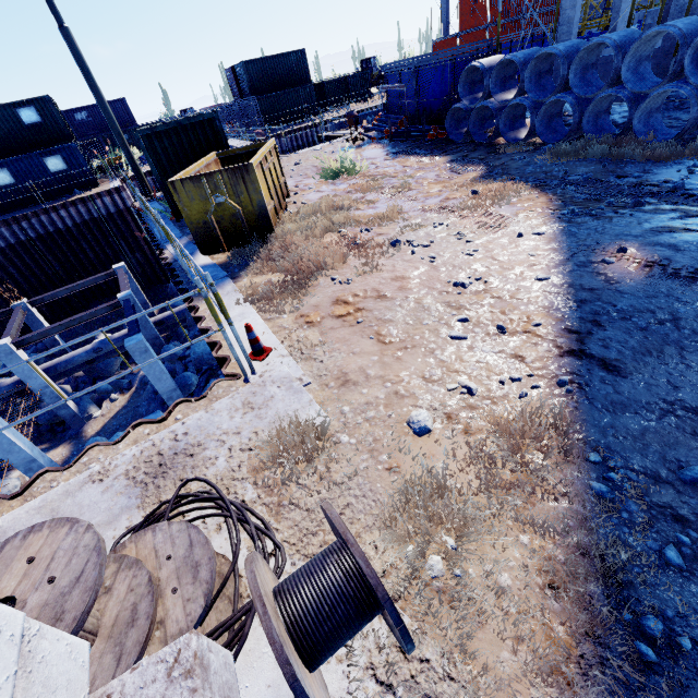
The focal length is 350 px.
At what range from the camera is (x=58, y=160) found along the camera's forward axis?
70.5 ft

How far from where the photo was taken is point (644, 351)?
11.5 ft

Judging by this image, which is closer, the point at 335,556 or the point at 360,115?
the point at 335,556

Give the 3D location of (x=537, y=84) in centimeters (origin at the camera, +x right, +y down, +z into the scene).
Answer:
(556, -781, 1031)

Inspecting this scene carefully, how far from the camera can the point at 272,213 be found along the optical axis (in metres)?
8.34

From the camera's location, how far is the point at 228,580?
2520 millimetres

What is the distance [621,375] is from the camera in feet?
10.9

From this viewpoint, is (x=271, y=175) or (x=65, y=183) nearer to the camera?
(x=271, y=175)

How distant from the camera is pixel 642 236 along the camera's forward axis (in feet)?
16.7

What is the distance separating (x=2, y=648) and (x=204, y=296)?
3155mm

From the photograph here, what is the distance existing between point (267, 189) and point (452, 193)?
14.5 feet

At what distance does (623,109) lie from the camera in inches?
432

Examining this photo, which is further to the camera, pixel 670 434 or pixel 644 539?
pixel 670 434

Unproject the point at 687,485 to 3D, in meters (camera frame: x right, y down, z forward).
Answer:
(2.40, 0.97, 2.47)

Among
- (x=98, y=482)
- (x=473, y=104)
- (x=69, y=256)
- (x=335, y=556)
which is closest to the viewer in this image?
(x=335, y=556)

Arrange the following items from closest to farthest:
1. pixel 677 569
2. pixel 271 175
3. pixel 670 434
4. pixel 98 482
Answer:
pixel 677 569
pixel 670 434
pixel 98 482
pixel 271 175

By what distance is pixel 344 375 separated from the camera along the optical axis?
4043 mm

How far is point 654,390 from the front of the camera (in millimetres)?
3129

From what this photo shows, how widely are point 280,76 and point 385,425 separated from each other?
1508 inches

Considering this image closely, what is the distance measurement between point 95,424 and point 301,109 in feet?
102

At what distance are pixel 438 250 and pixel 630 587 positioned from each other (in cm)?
522

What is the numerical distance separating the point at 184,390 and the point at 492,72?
15.6 m

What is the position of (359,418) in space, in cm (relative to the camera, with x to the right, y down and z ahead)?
(10, 69, 346)
